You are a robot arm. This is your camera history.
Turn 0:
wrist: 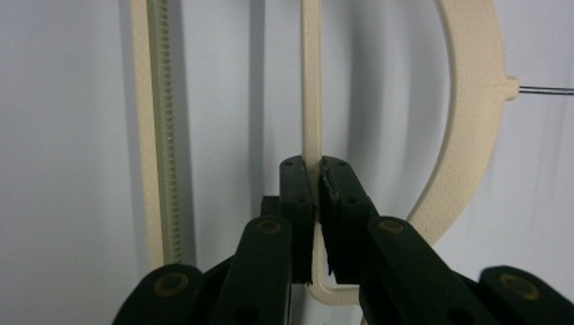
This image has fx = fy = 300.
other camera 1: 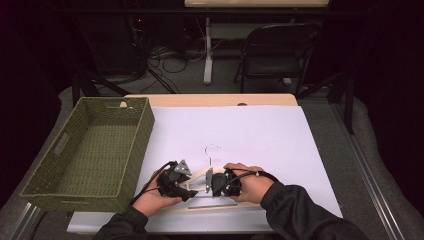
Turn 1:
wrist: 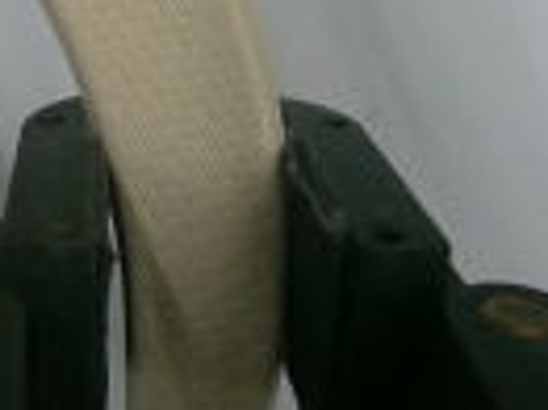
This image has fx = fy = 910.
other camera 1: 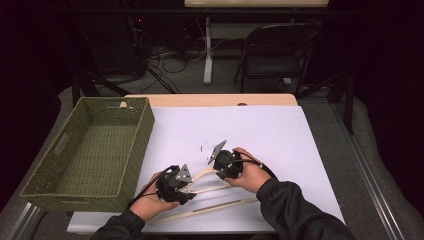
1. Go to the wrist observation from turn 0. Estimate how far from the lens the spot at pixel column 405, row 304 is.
5.0 cm
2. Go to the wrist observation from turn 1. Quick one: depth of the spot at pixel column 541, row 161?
15.9 cm
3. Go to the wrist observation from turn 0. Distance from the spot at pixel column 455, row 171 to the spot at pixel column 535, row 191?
12.3 cm
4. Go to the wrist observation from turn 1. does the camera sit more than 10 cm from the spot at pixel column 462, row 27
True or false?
true
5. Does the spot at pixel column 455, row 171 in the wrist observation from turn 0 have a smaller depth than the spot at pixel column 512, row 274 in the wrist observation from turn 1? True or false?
true
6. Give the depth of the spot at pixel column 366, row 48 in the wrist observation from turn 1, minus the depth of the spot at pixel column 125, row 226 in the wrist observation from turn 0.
3.6 cm
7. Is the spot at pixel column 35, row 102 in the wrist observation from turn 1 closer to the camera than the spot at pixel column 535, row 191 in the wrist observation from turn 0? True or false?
true
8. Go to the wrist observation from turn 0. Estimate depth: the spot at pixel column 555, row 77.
16.5 cm
